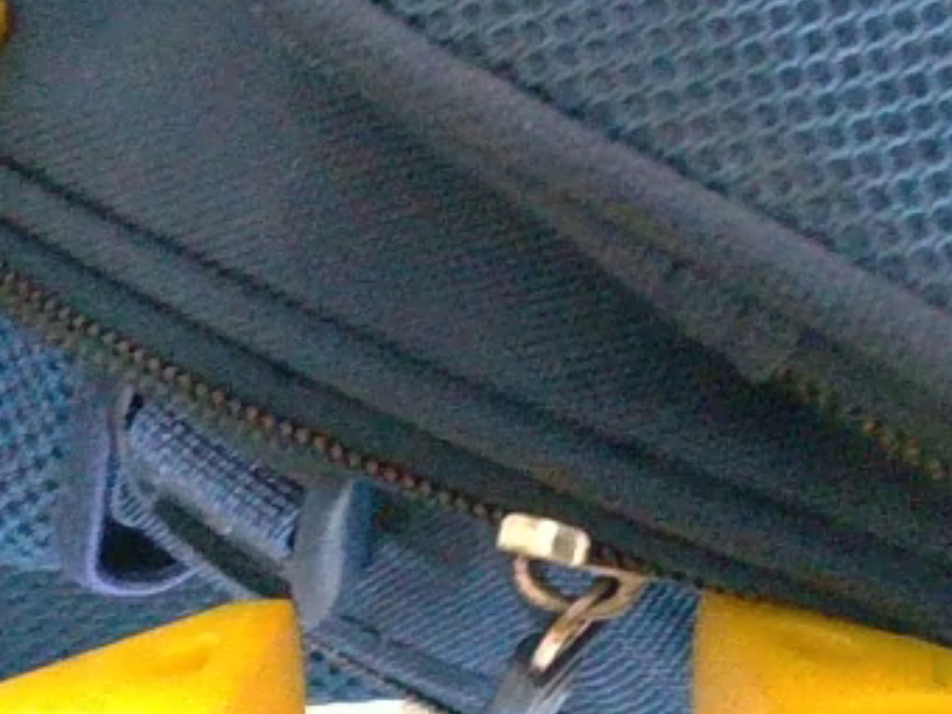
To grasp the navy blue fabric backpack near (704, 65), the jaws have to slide right.
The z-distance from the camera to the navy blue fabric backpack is 73 mm.
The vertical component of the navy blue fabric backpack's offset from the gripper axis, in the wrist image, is 51 mm up.
